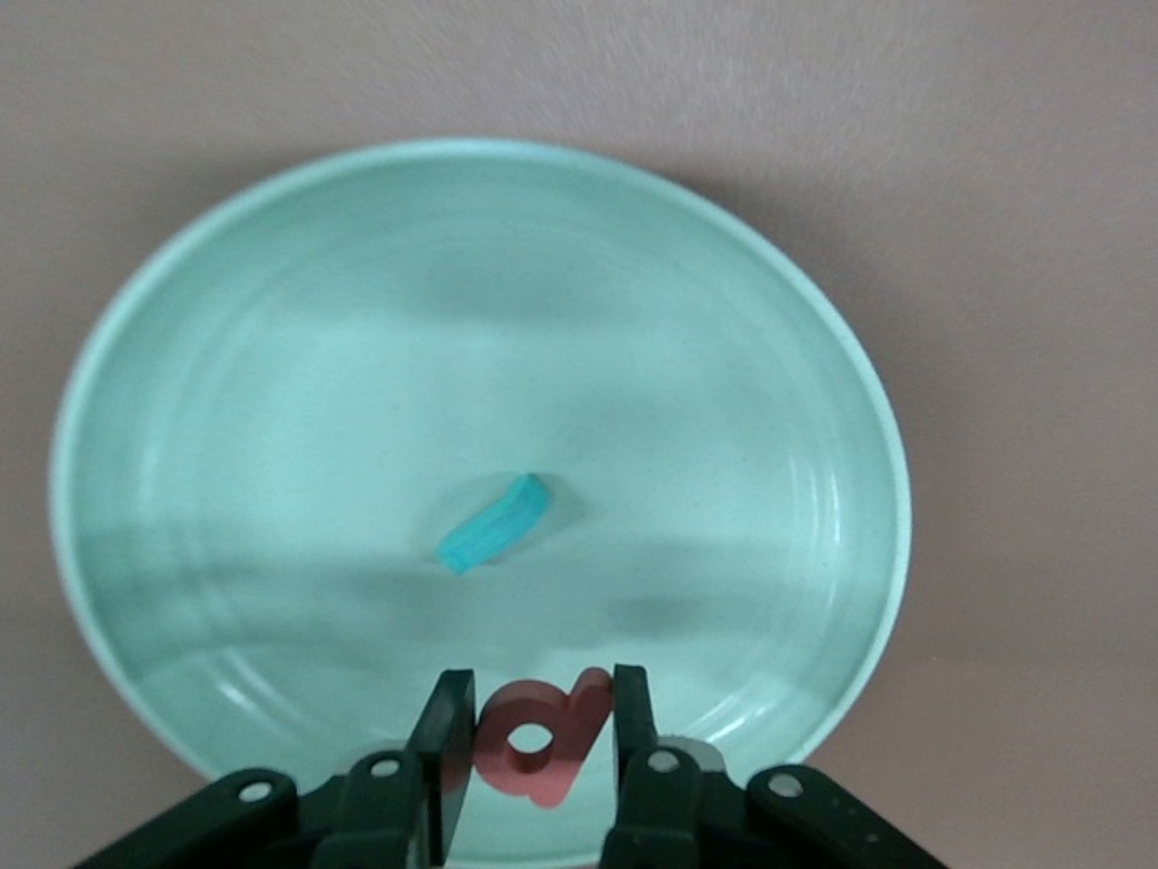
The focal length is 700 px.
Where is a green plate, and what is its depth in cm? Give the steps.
Pixel: (395, 330)
Opposite edges: (53, 468), (901, 454)
Span in pixels = √((901 − 53)² + (468 − 454)²) = 848 px
Real span ≈ 18.6 cm
Distance from the camera = focal length × real span ÷ span in pixels = 700 × 18.6 ÷ 848 = 15.4 cm
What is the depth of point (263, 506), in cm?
17.9
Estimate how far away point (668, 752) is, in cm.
11.9
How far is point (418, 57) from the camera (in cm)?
14.6
